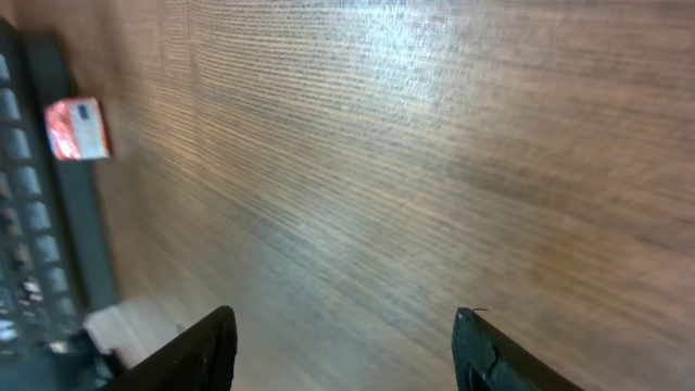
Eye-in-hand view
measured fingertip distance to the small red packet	31.9 centimeters.
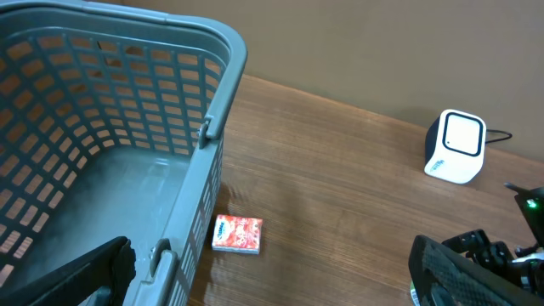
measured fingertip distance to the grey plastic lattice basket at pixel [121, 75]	38.8 centimeters.
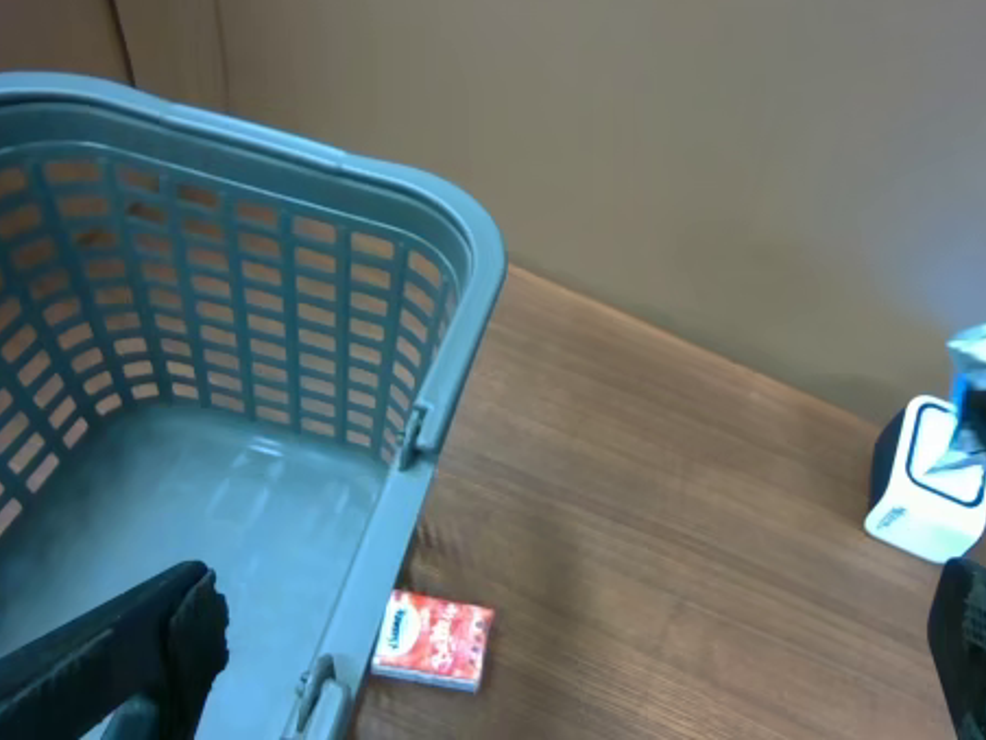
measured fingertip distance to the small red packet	42.0 centimeters.
